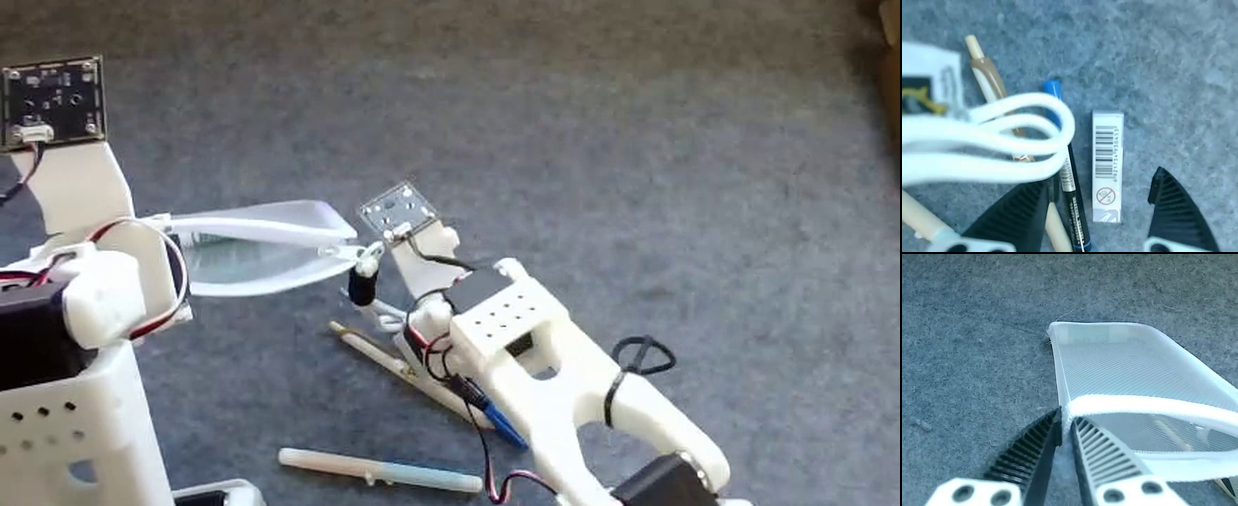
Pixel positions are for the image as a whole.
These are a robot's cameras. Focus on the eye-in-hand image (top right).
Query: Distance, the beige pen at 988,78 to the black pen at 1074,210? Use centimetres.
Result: About 8.7 centimetres apart.
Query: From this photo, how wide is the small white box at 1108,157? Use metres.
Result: It's about 0.016 metres across.
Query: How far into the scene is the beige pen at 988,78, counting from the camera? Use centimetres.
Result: It's about 12.4 centimetres away.
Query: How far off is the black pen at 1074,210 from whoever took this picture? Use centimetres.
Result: It's roughly 13.7 centimetres from the lens.
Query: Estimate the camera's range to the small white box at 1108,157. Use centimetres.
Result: Roughly 12.4 centimetres.
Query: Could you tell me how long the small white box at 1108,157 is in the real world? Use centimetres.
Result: Around 6.2 centimetres, longest side.
